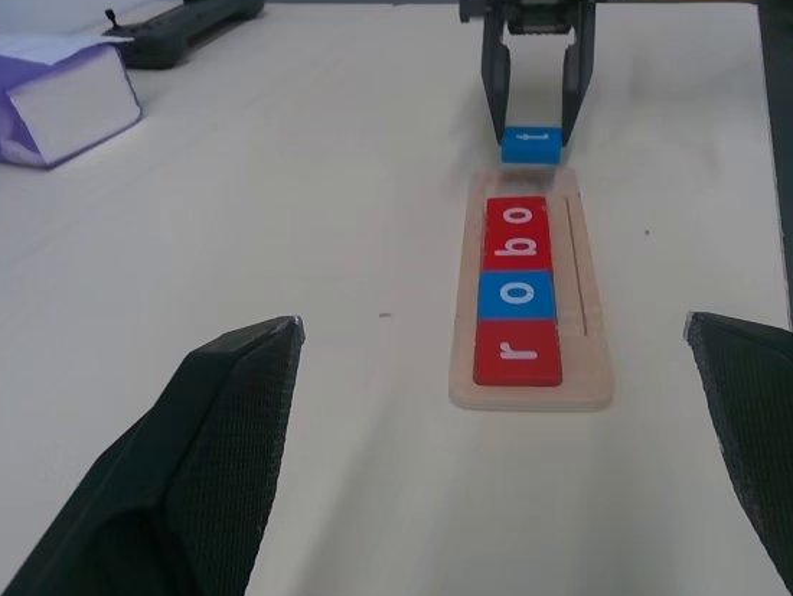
How wide is the blue block @ <511, 293>, for grasping purposes? [meters] -> A grasp on the blue block @ <511, 293> requires a jaw opening of about 0.031 m.
Estimate depth: the blue block @ <511, 293>. [meters] -> In camera coordinates, the blue block @ <511, 293> has a depth of 0.245 m.
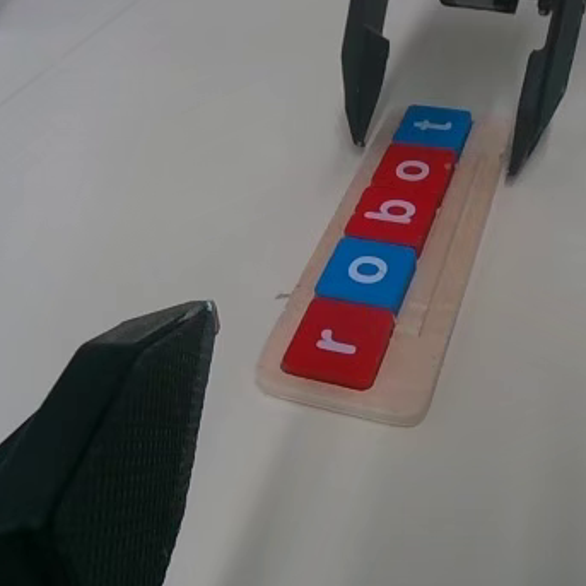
Estimate depth: the blue block @ <368, 272>. [meters] -> In camera coordinates, the blue block @ <368, 272> has a depth of 0.250 m.
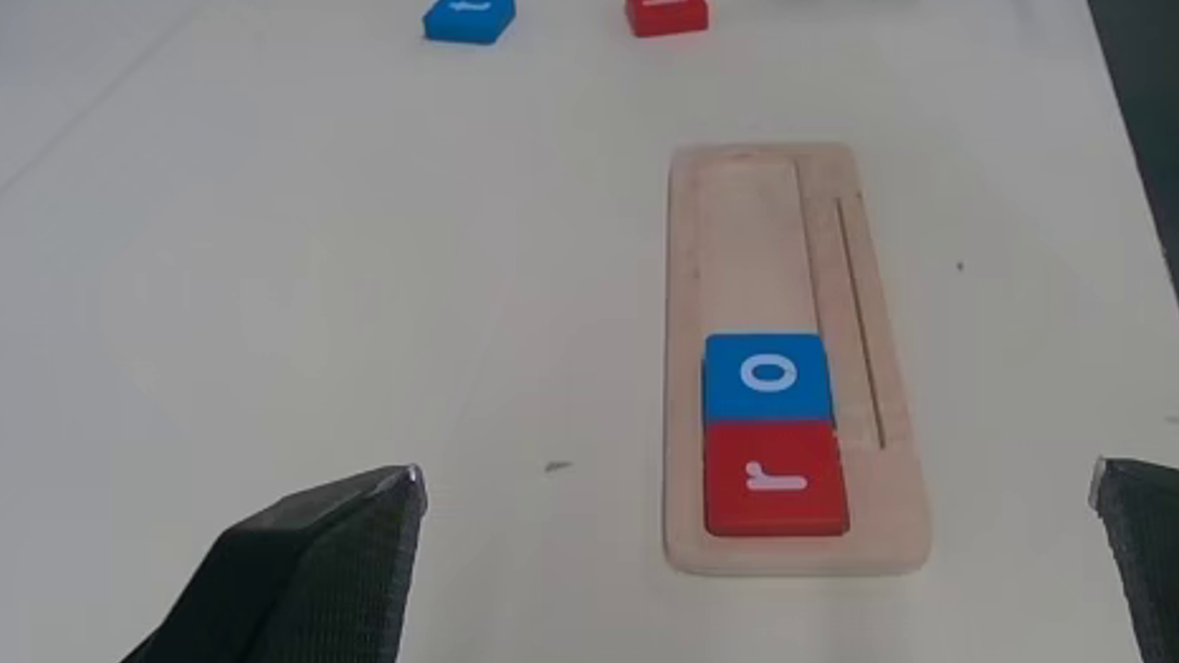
Estimate depth: the blue block @ <760, 375>. [meters] -> In camera coordinates, the blue block @ <760, 375> has a depth of 0.253 m.
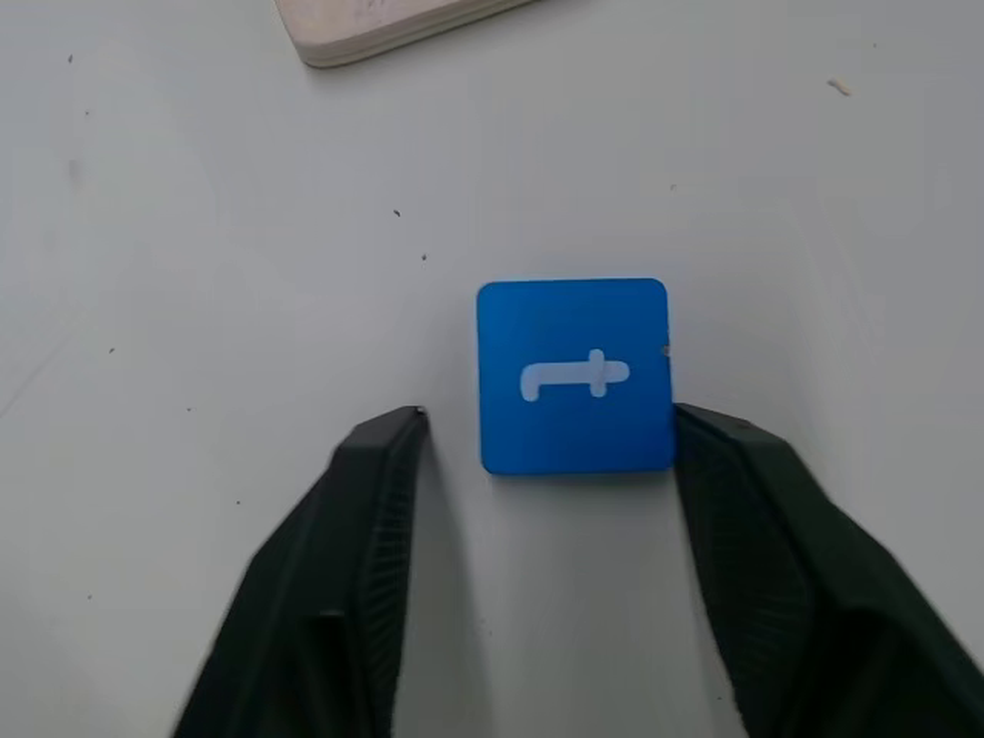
Estimate depth: the blue block. [meters] -> In camera coordinates, the blue block has a depth of 0.095 m.
